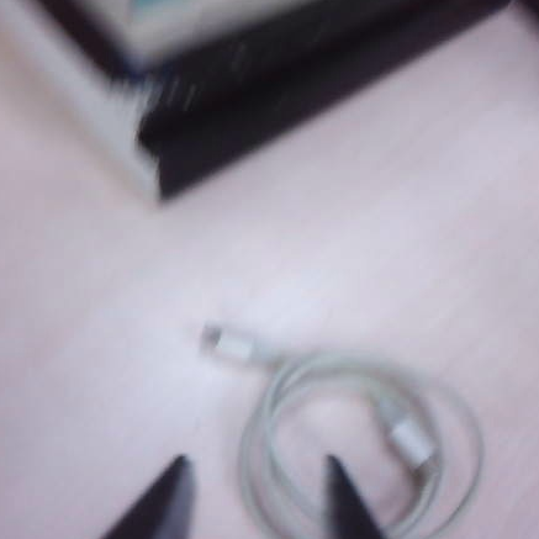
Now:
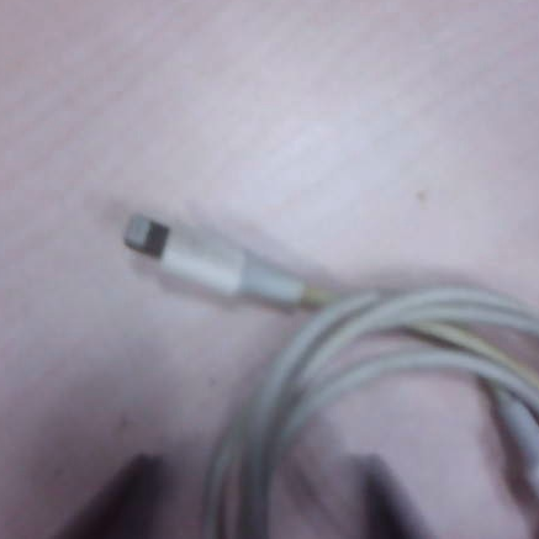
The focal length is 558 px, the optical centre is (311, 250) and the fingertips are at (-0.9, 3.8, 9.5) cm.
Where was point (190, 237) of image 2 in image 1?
[230, 332]
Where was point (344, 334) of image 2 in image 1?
[300, 370]
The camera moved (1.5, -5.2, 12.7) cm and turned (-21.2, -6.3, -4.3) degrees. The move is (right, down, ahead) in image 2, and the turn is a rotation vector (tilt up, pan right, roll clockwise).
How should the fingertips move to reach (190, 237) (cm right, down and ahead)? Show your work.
Same point in image 1: (230, 332)
Lens distortion: small
Corrected for the turn = (230, 332) rotated by (21.2, 6.3, 4.3) degrees = (294, 119)
Parallax in y = 119 − 237 = -118 px
Pixels from centre = 119 − 250 = -131 px
Depth = (focal length × move down − pixels from centre × move ahead) / parallax = (558 × (-5.2) − (-131) × 12.7) / (-118) = (-2901.6 − (-1663.7)) / (-118) = -1237.9 / (-118) = 10.5 cm
Right of the camera = (x − centre x) × depth / focal length = (190 − 311) × 10.5 / 558 = -2.3 cm
Down from the camera = (y − centre y) × depth / focal length = (237 − 250) × 10.5 / 558 = -0.2 cm
Offset = (right, down, depth) − fingertips = (-2.3, -0.2, 10.5) − (-0.9, 3.8, 9.5) = (-1.4, -4.0, 1.0) cm
Between the fingers? no
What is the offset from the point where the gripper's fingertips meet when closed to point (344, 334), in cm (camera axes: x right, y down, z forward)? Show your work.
Same point in image 1: (300, 370)
Lens distortion: small
Corrected for the turn = (300, 370) rotated by (21.2, 6.3, 4.3) degrees = (361, 162)
Parallax in y = 162 − 334 = -172 px
Pixels from centre = 162 − 250 = -88 px
Depth = (focal length × move down − pixels from centre × move ahead) / parallax = (558 × (-5.2) − (-88) × 12.7) / (-172) = (-2901.6 − (-1117.6)) / (-172) = -1784 / (-172) = 10.4 cm
Right of the camera = (x − centre x) × depth / focal length = (344 − 311) × 10.4 / 558 = 0.6 cm
Down from the camera = (y − centre y) × depth / focal length = (334 − 250) × 10.4 / 558 = 1.6 cm
Offset = (right, down, depth) − fingertips = (0.6, 1.6, 10.4) − (-0.9, 3.8, 9.5) = (1.5, -2.2, 0.9) cm
Between the fingers? no
